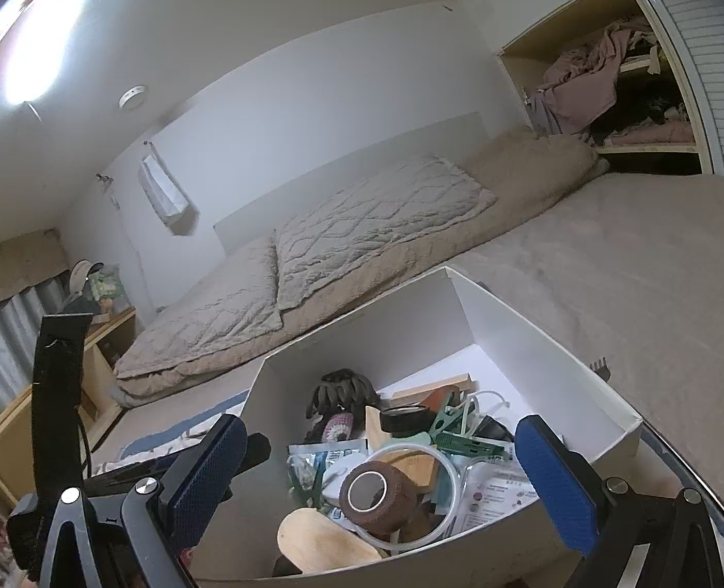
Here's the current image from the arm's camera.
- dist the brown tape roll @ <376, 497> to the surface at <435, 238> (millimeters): 719
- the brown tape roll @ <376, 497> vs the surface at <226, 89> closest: brown tape roll @ <376, 497>
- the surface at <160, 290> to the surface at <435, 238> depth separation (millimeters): 383
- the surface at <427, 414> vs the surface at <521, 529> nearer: surface at <521, 529>
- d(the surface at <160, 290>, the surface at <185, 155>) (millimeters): 575
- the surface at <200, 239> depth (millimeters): 1146
